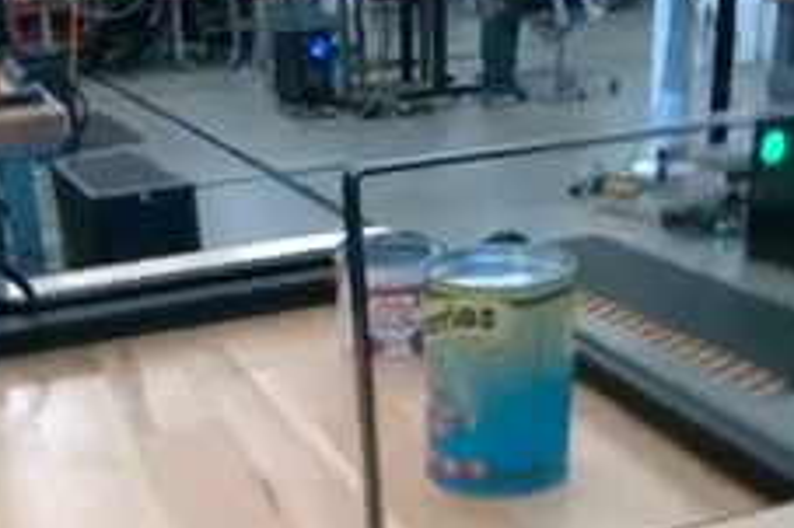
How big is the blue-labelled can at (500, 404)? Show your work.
Physical span ≈ 11.1 cm
Edges: (500, 246), (500, 494)
Span in the image = 494 − 246 = 248 px
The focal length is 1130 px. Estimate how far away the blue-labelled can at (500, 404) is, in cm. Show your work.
Distance from the camera = focal length × physical span ÷ span in the image = 1130 × 11.1 ÷ 248 = 50.6 cm
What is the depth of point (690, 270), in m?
3.684
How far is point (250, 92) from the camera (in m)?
5.546
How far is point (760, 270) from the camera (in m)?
3.634
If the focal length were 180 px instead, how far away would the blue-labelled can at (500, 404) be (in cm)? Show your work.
Distance from the camera = focal length × physical span ÷ span in the image = 180 × 11.1 ÷ 248 = 8.1 cm
